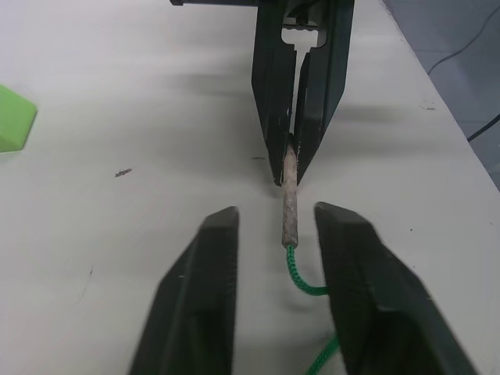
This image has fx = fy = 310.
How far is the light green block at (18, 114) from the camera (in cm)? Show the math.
Real size ≈ 2.8 cm
Edges: (18, 95), (18, 150)
Size in the image = 150 − 95 = 55 px
Distance = focal length × real size / size in the image = 310 × 2.8 / 55 = 15.8 cm
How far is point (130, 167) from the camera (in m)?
0.14
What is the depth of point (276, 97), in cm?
11.1
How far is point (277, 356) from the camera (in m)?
0.09
